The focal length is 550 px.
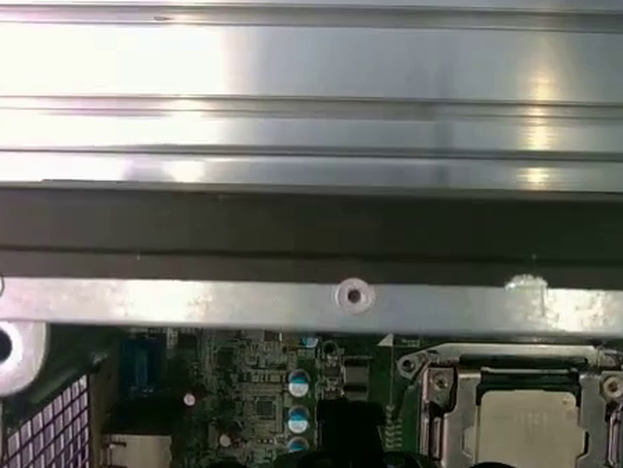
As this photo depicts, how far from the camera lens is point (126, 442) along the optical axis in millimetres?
205

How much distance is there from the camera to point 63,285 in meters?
0.076

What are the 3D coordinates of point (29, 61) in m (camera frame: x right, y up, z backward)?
(-0.122, 0.075, -0.234)

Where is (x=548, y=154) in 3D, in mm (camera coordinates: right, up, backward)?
(107, 36, -243)

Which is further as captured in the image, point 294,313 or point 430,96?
point 430,96

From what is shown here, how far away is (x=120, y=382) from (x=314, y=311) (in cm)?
17.2

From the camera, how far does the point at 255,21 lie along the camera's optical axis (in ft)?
0.772

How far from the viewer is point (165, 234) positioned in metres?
0.074

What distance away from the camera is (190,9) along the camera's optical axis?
234 mm

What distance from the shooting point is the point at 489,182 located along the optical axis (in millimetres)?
245

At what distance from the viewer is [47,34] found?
23.4 centimetres

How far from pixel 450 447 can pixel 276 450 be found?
72 millimetres

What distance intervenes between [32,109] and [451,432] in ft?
0.736

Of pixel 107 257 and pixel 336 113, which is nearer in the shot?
pixel 107 257

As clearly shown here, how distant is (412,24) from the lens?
0.780ft

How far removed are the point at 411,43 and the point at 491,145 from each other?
0.058 meters

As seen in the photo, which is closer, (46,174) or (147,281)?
(147,281)

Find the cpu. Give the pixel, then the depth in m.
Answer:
(522, 425), 0.224 m
